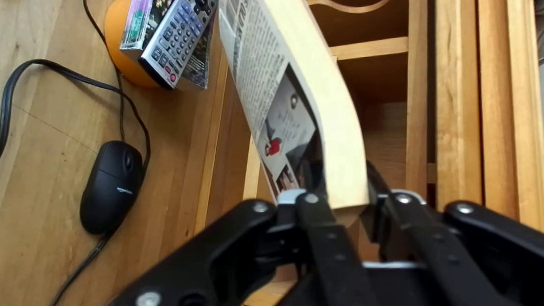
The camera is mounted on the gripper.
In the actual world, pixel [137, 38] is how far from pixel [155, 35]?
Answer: 1.9 centimetres
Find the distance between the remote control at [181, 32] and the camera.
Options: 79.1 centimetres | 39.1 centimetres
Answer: 39.1 centimetres
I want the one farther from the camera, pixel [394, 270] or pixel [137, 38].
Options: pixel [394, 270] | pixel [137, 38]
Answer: pixel [137, 38]
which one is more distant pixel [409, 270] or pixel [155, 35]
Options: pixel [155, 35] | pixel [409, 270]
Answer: pixel [155, 35]
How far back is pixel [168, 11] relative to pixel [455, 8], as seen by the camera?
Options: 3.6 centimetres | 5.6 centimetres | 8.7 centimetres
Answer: 8.7 centimetres
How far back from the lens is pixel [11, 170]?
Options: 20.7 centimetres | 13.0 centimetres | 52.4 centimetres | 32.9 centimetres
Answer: 32.9 centimetres
